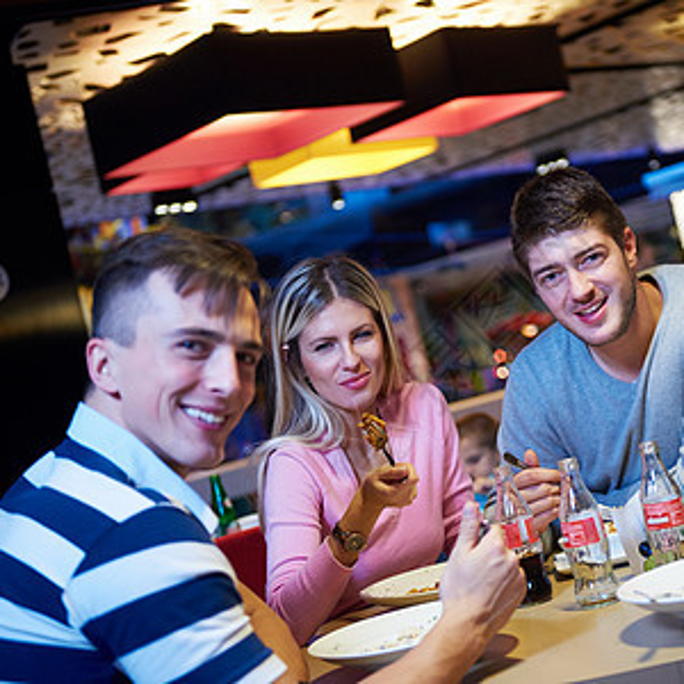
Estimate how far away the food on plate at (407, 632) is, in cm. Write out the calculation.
Edge pixels: (384, 651), (433, 614)
Real size ~ 11.1 cm
Apparent size = sqrt((433 - 384)**2 + (651 - 614)**2) = 61 px
Focal length ~ 1180 px
Depth = focal length * real size / apparent size = 1180 * 11.1 / 61 = 214.7 cm
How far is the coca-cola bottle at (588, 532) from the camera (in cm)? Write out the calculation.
Edge pixels: (566, 458), (599, 604)
Real size ~ 27.1 cm
Apparent size = sqrt((599 - 566)**2 + (604 - 458)**2) = 150 px
Depth = focal length * real size / apparent size = 1180 * 27.1 / 150 = 213.2 cm
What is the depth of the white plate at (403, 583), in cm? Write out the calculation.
Edge pixels: (360, 594), (443, 575)
Real size ~ 18.4 cm
Apparent size = sqrt((443 - 360)**2 + (594 - 575)**2) = 85 px
Depth = focal length * real size / apparent size = 1180 * 18.4 / 85 = 255.4 cm
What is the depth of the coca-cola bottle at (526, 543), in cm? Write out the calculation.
Edge pixels: (498, 467), (544, 602)
Real size ~ 27.0 cm
Apparent size = sqrt((544 - 498)**2 + (602 - 467)**2) = 143 px
Depth = focal length * real size / apparent size = 1180 * 27.0 / 143 = 222.8 cm
